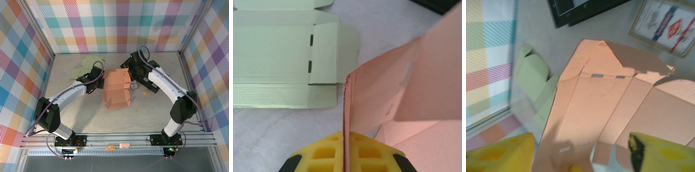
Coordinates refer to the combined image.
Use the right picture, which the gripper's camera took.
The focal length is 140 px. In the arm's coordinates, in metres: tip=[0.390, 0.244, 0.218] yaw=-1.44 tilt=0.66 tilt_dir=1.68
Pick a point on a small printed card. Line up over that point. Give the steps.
Small printed card: at (664, 23)
Where the gripper would land: (654, 65)
Gap right in the picture ≈ 0.006 m
Gap up in the picture ≈ 0.066 m
Picture right, in the arm's axes = (cos(yaw), sin(yaw)) = (cos(-1.44), sin(-1.44)) = (0.130, -0.991)
Picture up, in the arm's axes = (-sin(yaw), cos(yaw)) = (0.991, 0.130)
Move = gap right · picture right + gap up · picture up = 0.006 · (0.130, -0.991) + 0.066 · (0.991, 0.130) = (0.066, 0.003) m
Goal = tip + move = (0.390, 0.244) + (0.066, 0.003) = (0.456, 0.247) m
Length of the move = √(0.066² + 0.003²) = 0.066 m
Lined up before the move (within 0.02 m)? 0.066 ≥ 0.02, so no
